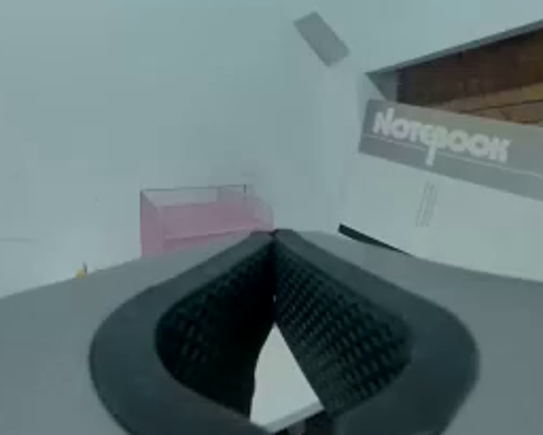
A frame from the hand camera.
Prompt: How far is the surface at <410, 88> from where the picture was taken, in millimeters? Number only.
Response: 1049

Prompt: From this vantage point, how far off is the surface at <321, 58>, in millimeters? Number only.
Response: 1100

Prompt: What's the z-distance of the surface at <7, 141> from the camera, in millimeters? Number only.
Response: 670

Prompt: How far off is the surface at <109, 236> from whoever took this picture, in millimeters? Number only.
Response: 853

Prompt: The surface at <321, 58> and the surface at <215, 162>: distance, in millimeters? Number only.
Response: 583

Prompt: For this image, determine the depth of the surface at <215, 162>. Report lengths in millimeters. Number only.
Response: 966

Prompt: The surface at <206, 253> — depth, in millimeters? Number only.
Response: 104

